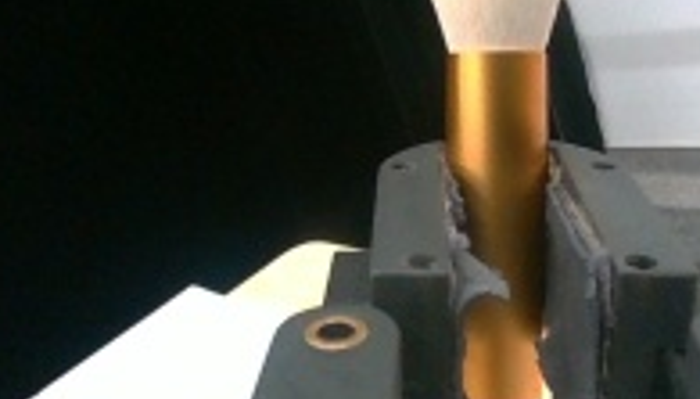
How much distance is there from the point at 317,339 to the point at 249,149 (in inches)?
53.78

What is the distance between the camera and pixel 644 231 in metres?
0.078

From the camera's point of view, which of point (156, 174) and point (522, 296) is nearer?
point (522, 296)

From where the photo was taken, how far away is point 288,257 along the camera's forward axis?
609mm

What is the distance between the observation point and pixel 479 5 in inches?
3.59

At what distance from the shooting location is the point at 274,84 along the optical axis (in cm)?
143.6

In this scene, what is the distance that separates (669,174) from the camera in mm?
1761

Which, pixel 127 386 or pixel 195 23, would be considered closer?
pixel 127 386

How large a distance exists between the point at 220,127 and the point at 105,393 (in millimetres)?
934

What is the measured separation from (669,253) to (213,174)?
52.79 inches

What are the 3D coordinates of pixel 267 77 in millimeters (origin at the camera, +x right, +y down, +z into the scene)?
(-146, -221, 1428)

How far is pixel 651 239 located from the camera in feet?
0.250

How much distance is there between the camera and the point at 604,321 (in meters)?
0.074

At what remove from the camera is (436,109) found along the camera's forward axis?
1462 mm

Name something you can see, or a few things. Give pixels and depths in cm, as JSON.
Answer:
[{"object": "makeup brush", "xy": [497, 88], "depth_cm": 9.3}]

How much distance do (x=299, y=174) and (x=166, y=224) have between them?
0.268 meters

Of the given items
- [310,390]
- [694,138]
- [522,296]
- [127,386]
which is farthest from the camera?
[694,138]

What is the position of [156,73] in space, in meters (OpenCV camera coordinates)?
(-0.313, -0.206, 1.306)
